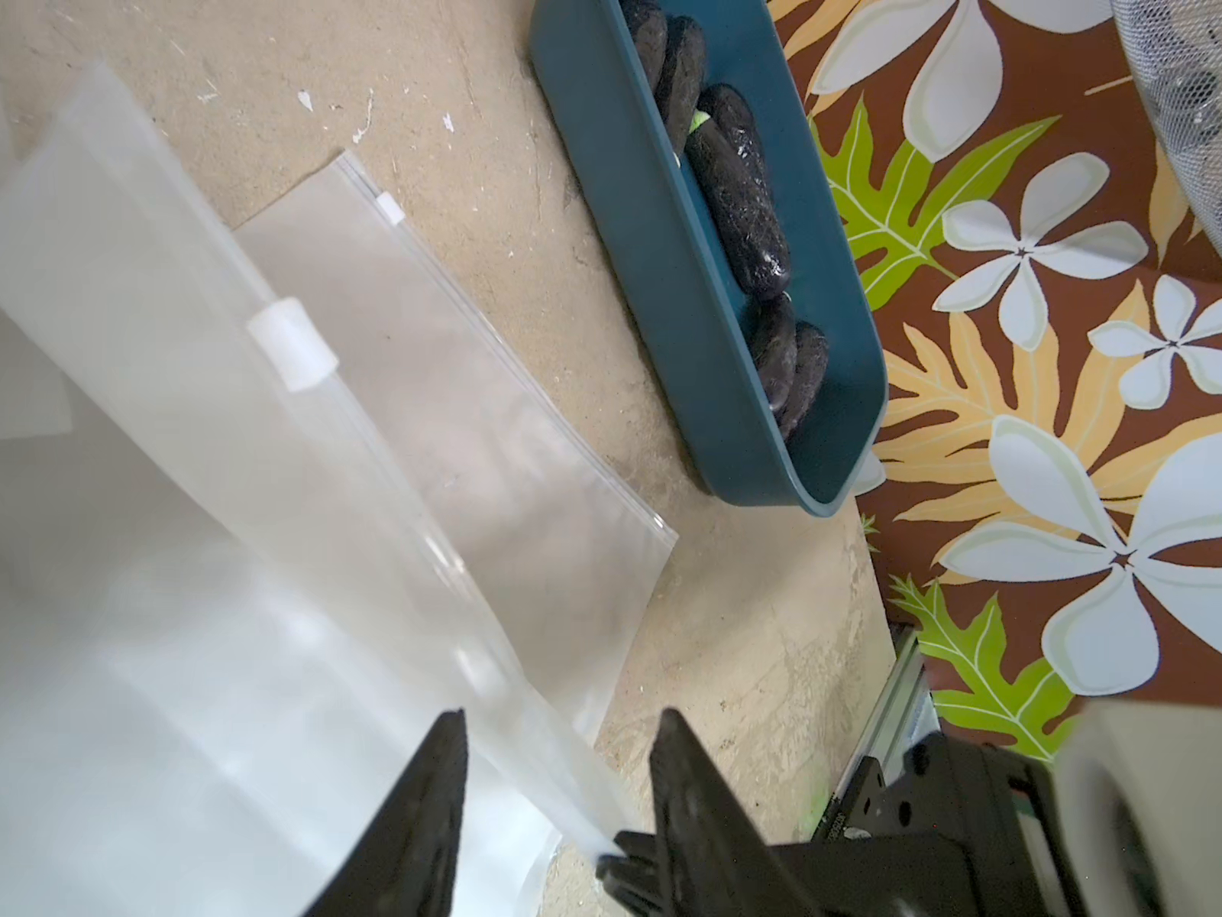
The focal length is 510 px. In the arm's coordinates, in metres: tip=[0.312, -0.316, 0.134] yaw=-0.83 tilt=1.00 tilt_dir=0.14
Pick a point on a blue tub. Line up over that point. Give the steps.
Blue tub: at (690, 303)
Spot straight below the gripper: (341, 684)
Error right in the picture: about 0.149 m
Error up in the picture: about 0.178 m
Picture right, in the arm's axes = (cos(yaw), sin(yaw)) = (cos(-0.83), sin(-0.83)) = (0.675, -0.738)
Picture up, in the arm's axes = (-sin(yaw), cos(yaw)) = (0.738, 0.675)
Move = error right * picture right + error up * picture up = 0.149 * (0.675, -0.738) + 0.178 * (0.738, 0.675) = (0.232, 0.010) m
Target = tip + move = (0.312, -0.316) + (0.232, 0.010) = (0.544, -0.306) m
Distance to move = sqrt(0.232^2 + 0.010^2) = 0.232 m
Lined up before moving (within 0.02 m)? 0.232 >= 0.02, so no
